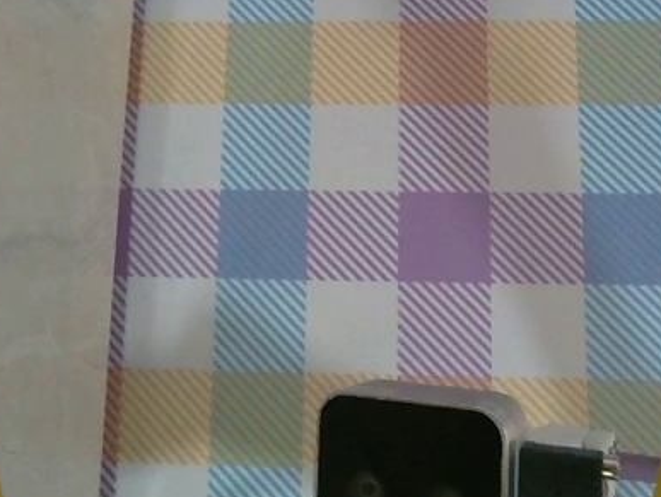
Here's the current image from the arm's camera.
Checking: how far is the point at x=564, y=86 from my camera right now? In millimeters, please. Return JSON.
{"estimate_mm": 661}
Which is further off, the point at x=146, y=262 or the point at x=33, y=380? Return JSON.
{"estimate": "point at x=146, y=262"}
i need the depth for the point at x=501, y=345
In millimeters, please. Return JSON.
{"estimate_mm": 639}
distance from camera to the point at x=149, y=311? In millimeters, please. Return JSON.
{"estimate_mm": 650}
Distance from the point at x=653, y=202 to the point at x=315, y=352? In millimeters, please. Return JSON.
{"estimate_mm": 356}
